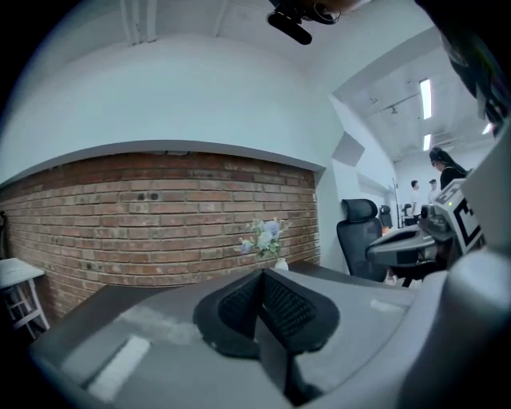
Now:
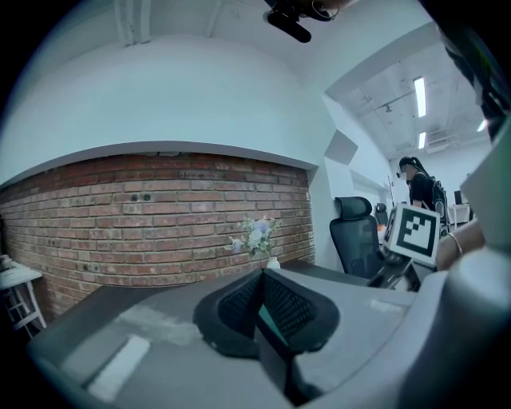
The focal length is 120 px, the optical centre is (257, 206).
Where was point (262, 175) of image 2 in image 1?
[270, 176]
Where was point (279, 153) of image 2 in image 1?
[288, 154]
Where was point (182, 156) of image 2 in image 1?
[190, 155]
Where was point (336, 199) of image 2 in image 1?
[343, 201]
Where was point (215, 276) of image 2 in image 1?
[221, 276]
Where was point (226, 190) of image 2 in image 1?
[234, 190]
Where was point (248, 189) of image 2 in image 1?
[256, 190]
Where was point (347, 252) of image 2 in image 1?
[353, 254]
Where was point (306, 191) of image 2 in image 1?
[313, 192]
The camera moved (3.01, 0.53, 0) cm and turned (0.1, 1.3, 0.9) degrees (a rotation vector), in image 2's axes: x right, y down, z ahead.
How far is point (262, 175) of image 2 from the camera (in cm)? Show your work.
In image 1: (270, 176)
Lens distortion: small
With the camera's turn undone = (270, 176) rotated by (-0.1, -1.3, -0.9) degrees = (267, 176)
Parallax in x = 267 - 262 = 5 px, too small to triangulate
Estimated depth: about 74.6 cm
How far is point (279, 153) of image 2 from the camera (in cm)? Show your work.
In image 1: (288, 154)
Lens distortion: small
With the camera's turn undone = (288, 154) rotated by (-0.1, -1.3, -0.9) degrees = (284, 154)
Parallax in x = 284 - 279 = 5 px, too small to triangulate
Estimated depth: about 65.9 cm
